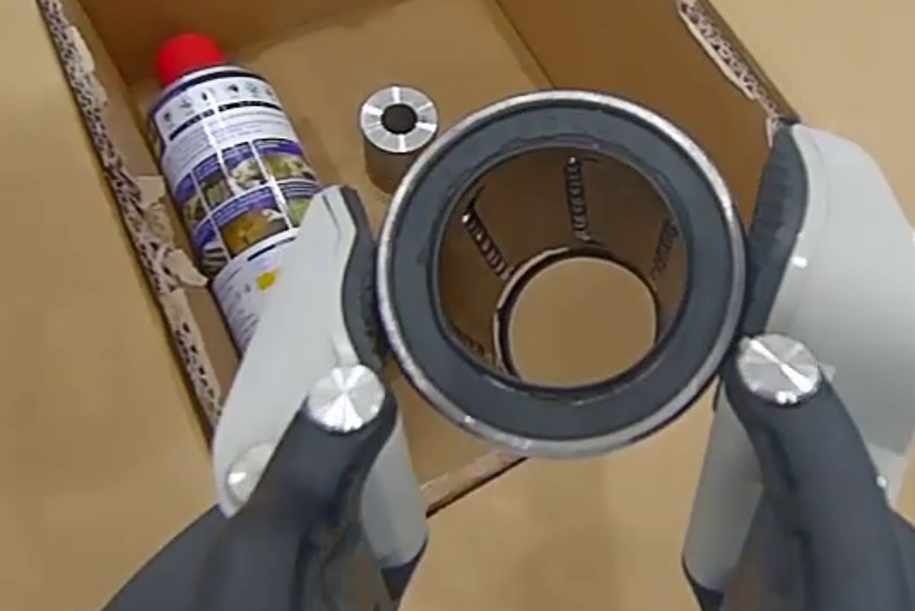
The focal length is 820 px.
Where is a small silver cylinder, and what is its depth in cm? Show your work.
Pixel: (401, 120)
Opposite edges: (365, 163), (420, 93)
Apparent span = sqrt((420 - 365)^2 + (163 - 93)^2) = 89 px
Real span: about 4.5 cm
Distance = focal length * real span / apparent span = 820 * 4.5 / 89 = 41.5 cm
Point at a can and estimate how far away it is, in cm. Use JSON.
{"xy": [242, 177], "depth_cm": 36.8}
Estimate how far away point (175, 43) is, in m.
0.407
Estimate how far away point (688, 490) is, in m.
0.246
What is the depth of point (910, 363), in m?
0.097
